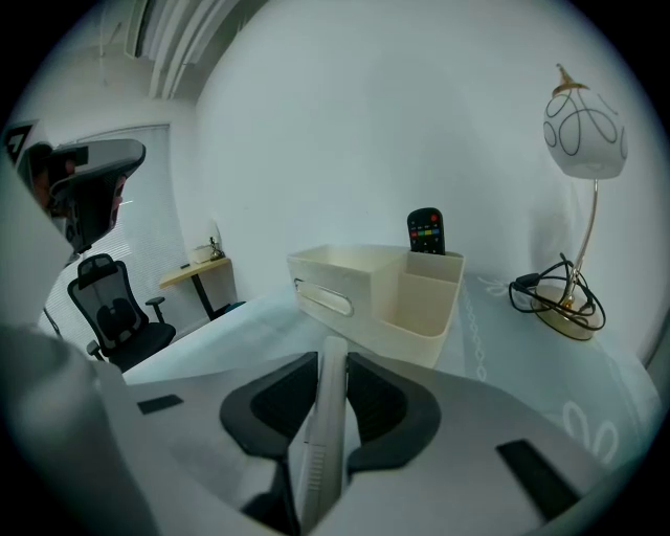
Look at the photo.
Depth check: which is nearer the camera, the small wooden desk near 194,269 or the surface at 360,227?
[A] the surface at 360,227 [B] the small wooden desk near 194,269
A
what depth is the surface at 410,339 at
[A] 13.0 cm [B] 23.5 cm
A
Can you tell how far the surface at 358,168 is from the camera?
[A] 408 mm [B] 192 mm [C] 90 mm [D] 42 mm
A
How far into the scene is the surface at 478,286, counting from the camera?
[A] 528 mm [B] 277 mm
B
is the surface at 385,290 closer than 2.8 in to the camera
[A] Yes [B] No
B
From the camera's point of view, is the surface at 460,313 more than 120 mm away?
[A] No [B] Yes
B
